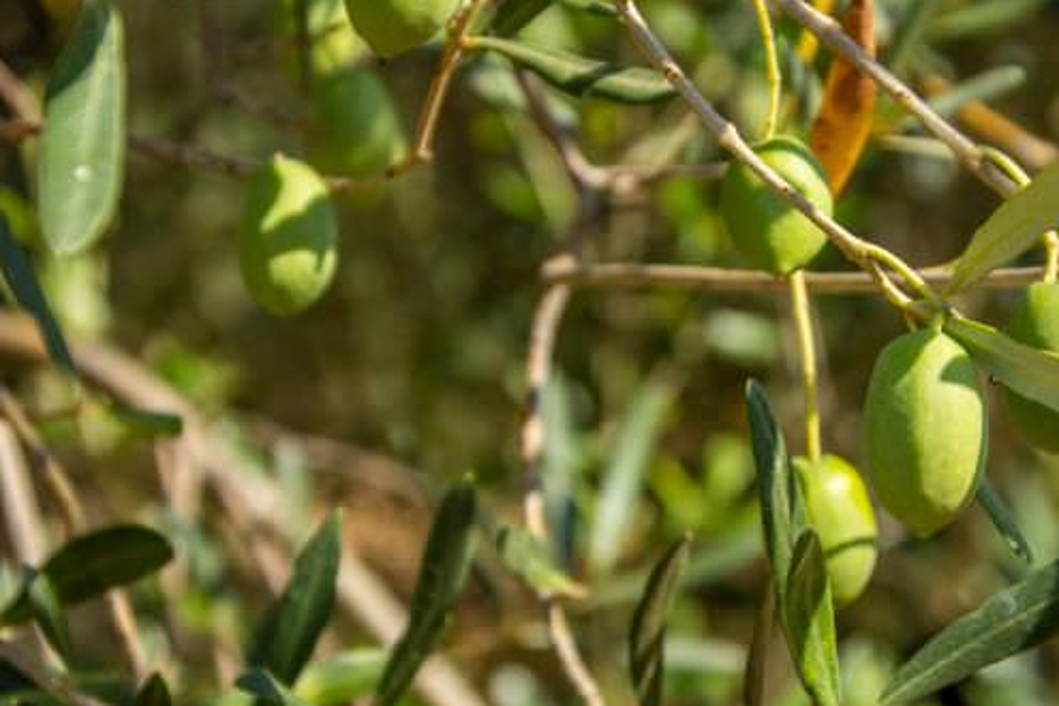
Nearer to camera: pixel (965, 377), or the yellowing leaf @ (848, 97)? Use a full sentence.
Comparing how far pixel (965, 377) and the yellowing leaf @ (848, 97) are from the camera, the nearer is pixel (965, 377).

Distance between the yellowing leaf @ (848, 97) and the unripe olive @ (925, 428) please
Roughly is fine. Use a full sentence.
The straight-line distance between the yellowing leaf @ (848, 97) and the unripe olive @ (925, 428) is 3 inches.

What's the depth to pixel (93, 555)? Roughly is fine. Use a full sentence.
As far as I can tell, pixel (93, 555) is 17 inches from the camera.

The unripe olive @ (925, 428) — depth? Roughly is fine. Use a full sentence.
The estimated depth of the unripe olive @ (925, 428) from the camera is 13 inches.

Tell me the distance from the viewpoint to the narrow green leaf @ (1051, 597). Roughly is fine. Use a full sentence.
The z-distance from the camera to the narrow green leaf @ (1051, 597) is 14 inches.

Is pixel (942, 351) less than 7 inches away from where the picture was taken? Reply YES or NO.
NO

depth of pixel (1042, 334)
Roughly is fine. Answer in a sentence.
The distance between the camera and pixel (1042, 334) comes out to 13 inches.

